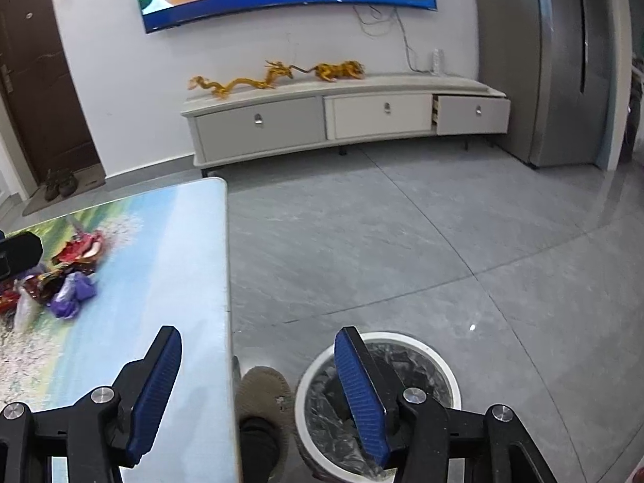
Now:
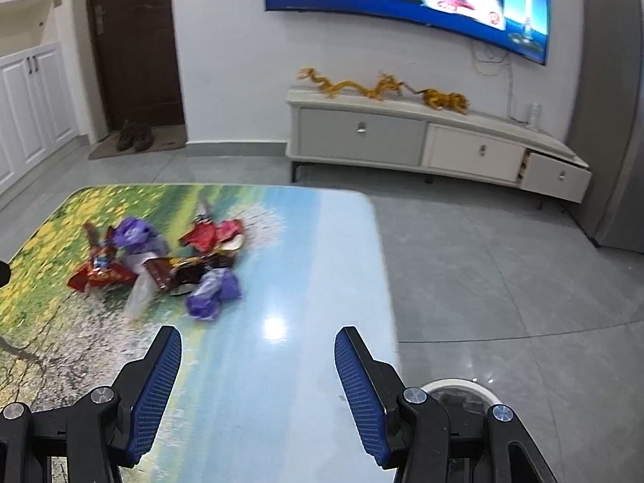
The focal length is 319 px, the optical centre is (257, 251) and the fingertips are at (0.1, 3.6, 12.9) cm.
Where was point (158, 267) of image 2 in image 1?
[32, 284]
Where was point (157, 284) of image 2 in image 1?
[33, 298]
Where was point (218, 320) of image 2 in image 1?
[78, 317]
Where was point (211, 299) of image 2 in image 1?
[70, 300]
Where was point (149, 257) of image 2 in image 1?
[26, 279]
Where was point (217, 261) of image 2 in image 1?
[77, 268]
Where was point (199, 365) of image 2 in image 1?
[64, 356]
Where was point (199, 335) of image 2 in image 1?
[64, 332]
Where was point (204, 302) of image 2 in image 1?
[64, 304]
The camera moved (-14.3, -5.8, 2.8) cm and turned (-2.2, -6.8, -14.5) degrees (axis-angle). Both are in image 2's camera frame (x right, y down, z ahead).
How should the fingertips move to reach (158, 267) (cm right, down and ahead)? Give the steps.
In image 1: (32, 284)
Lens distortion: too large to triangulate
Depth ≈ 34.4 cm
Right of the camera ≈ -11.1 cm
Down from the camera ≈ 1.8 cm
Offset = (right, down, depth) − fingertips = (-11.1, 1.8, 34.4) − (0.1, 3.6, 12.9) = (-11.2, -1.8, 21.5) cm
Would the fingertips close on that exact spot? no
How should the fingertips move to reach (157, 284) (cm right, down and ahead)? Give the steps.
In image 1: (33, 298)
Lens distortion: too large to triangulate
Depth ≈ 34.2 cm
Right of the camera ≈ -11.2 cm
Down from the camera ≈ 3.7 cm
Offset = (right, down, depth) − fingertips = (-11.2, 3.7, 34.2) − (0.1, 3.6, 12.9) = (-11.3, 0.1, 21.3) cm
Would the fingertips close on that exact spot? no
